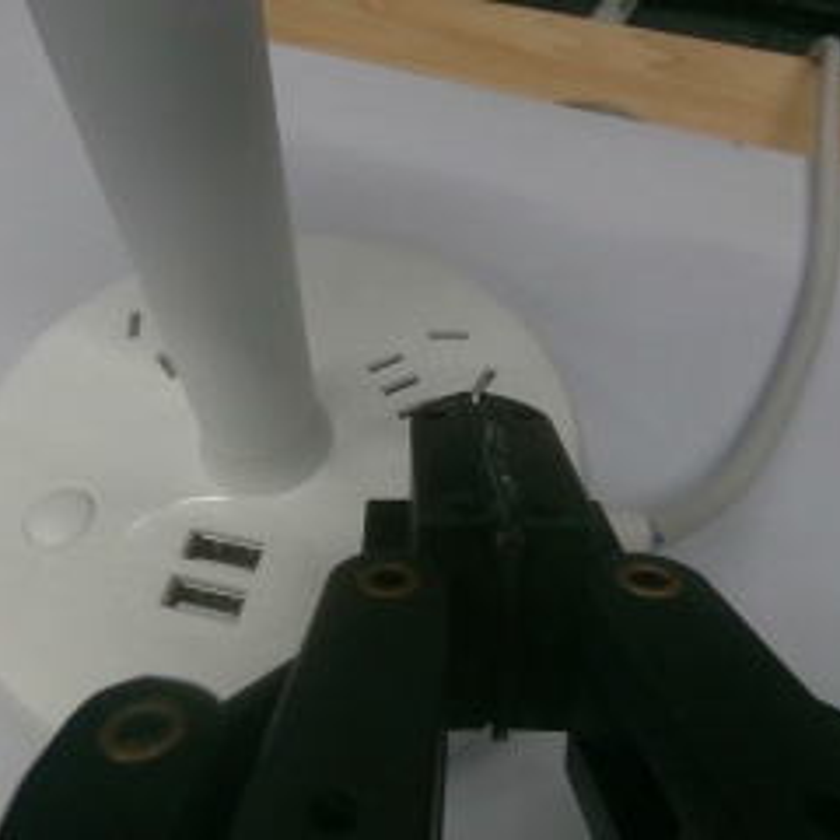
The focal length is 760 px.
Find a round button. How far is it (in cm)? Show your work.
Position in the image: (61, 516)
Edge pixels: (26, 518), (92, 518)
Apparent size = 92 − 26 = 66 px
True size ≈ 1.2 cm
Depth = focal length × true size / apparent size = 760 × 1.2 / 66 = 13.8 cm
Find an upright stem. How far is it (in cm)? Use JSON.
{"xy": [180, 225], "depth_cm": 9.1}
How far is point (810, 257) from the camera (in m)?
0.21
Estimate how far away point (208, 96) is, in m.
0.08
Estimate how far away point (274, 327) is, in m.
0.11
